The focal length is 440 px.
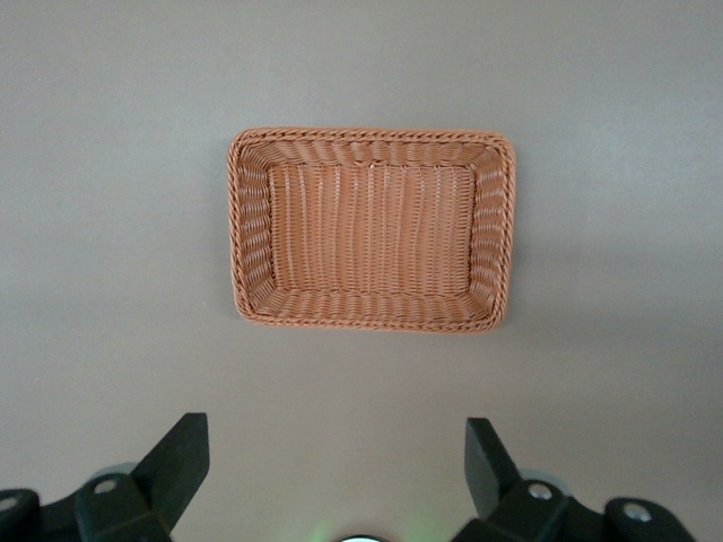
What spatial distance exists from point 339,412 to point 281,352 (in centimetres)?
12.3

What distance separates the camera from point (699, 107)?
0.55 meters

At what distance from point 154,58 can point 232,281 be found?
0.31 metres

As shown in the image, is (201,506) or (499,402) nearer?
(499,402)

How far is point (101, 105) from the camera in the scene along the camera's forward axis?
583 millimetres

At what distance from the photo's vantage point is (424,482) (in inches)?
25.75

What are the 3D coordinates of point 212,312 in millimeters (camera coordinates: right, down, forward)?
(-218, 52, 627)

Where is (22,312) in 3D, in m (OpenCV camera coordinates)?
(-0.507, 0.054, 0.642)

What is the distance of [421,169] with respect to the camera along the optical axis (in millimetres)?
571

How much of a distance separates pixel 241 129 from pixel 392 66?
21.4 cm

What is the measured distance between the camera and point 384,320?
558 millimetres

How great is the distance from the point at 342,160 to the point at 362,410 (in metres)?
0.35

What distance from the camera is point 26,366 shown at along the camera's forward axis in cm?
65.7

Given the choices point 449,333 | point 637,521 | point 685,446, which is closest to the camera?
point 637,521

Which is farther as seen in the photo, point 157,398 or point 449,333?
point 157,398

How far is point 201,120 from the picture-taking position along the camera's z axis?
0.58 metres

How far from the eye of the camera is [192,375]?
645 mm

